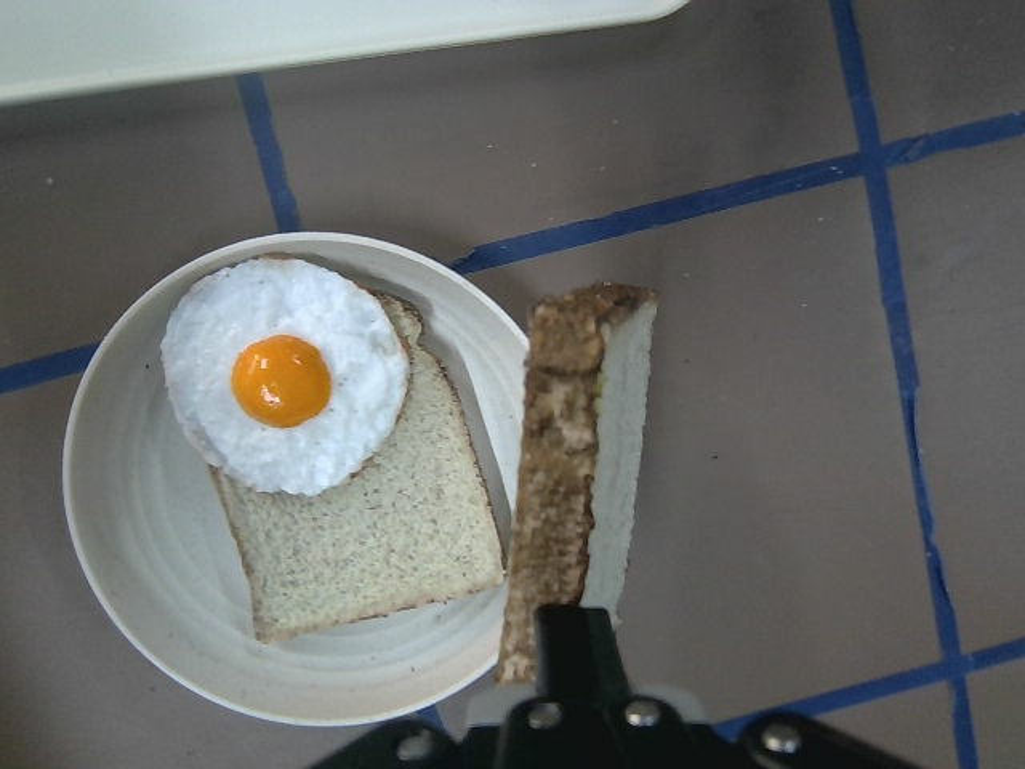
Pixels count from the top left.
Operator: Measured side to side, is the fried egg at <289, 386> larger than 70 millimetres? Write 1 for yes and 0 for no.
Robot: 1
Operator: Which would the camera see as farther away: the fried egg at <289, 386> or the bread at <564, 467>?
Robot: fried egg
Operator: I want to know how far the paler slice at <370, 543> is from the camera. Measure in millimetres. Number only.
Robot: 305
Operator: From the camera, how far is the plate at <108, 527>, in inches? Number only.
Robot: 11.7
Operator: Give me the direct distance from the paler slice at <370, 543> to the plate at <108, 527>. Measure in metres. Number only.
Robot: 0.104
